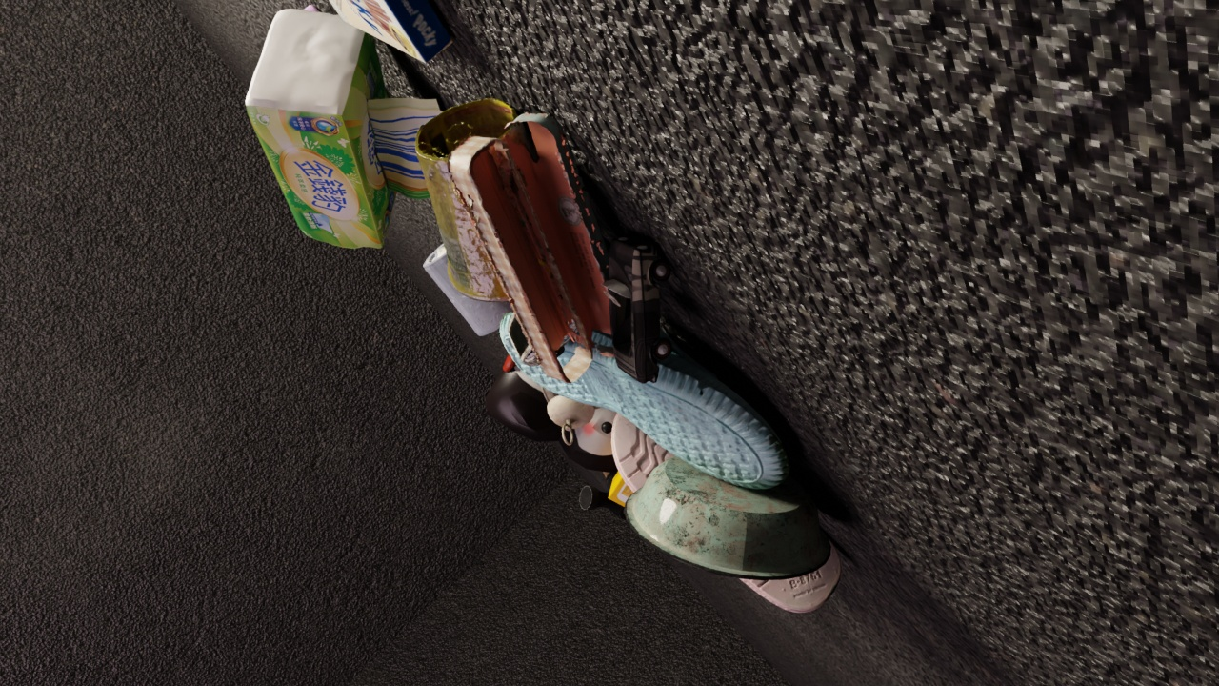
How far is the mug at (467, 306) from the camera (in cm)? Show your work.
Edge pixels: (425, 260), (498, 325)
Physical span across the line of sight ≈ 11.5 cm
Span in the image = √((498 − 425)² + (325 − 260)²) = 98 px
Focal length ≈ 870 px
Distance = focal length × physical span ÷ span in the image = 870 × 11.5 ÷ 98 = 102.1 cm
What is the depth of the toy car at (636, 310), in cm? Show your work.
Edge pixels: (639, 240), (638, 381)
Physical span across the line of sight ≈ 8.9 cm
Span in the image = √((639 − 638)² + (381 − 240)²) = 141 px
Distance = focal length × physical span ÷ span in the image = 870 × 8.9 ÷ 141 = 54.9 cm
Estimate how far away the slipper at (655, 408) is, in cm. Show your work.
Edge pixels: (500, 322), (787, 466)
Physical span across the line of sight ≈ 24.9 cm
Span in the image = √((787 − 500)² + (466 − 322)²) = 321 px
Distance = focal length × physical span ÷ span in the image = 870 × 24.9 ÷ 321 = 67.5 cm
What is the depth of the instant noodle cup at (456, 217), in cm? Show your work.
Edge pixels: (479, 99), (470, 297)
Physical span across the line of sight ≈ 13.4 cm
Span in the image = √((479 − 470)² + (297 − 99)²) = 198 px
Distance = focal length × physical span ÷ span in the image = 870 × 13.4 ÷ 198 = 58.9 cm
